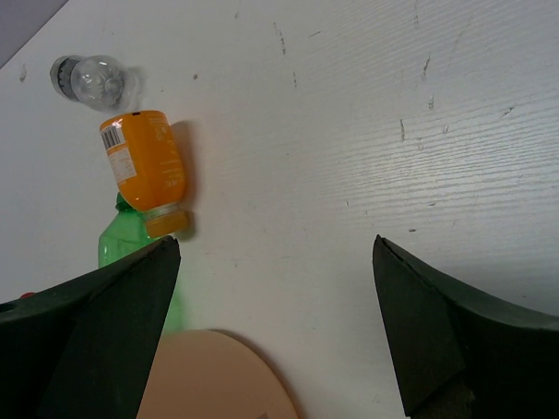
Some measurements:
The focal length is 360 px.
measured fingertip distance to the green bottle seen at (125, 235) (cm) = 28.9
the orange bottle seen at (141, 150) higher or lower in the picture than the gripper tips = higher
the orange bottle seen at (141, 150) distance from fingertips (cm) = 23.3
